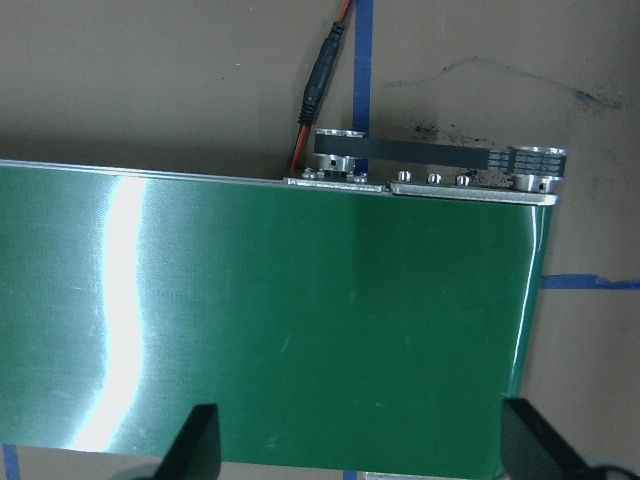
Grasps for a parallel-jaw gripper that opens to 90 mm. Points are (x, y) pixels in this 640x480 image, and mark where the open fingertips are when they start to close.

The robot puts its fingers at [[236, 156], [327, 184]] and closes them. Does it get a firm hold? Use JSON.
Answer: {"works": false, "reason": "slips"}

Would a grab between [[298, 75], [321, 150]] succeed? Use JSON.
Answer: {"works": false, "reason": "slips"}

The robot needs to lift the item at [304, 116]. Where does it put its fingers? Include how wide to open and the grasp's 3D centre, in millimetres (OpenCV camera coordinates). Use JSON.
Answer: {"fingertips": [[286, 85], [340, 105]], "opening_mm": 33, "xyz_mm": [-7, -83, 272]}

